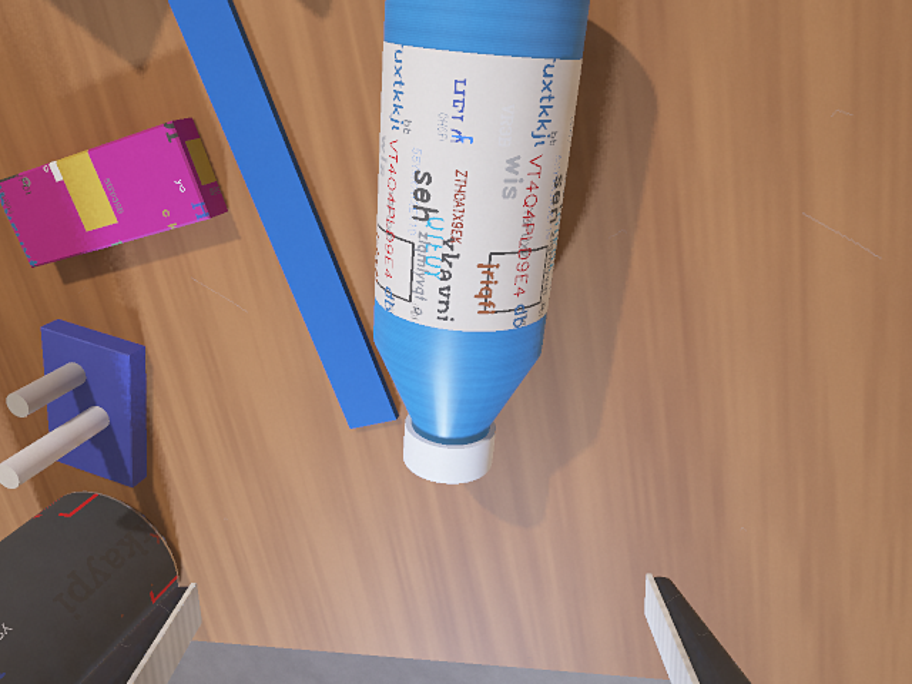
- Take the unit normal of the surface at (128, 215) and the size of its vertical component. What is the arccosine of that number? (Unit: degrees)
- About 0 deg.
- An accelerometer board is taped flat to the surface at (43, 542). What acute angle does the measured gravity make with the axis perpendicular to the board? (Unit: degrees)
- About 90 deg.
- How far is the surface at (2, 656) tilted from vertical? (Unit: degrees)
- About 0 deg.
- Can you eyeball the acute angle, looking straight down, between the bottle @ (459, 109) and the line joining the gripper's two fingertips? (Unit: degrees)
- About 84 deg.
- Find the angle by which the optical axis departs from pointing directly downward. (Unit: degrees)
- About 28 deg.
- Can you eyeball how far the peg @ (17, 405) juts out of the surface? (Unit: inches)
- About 1 inch.
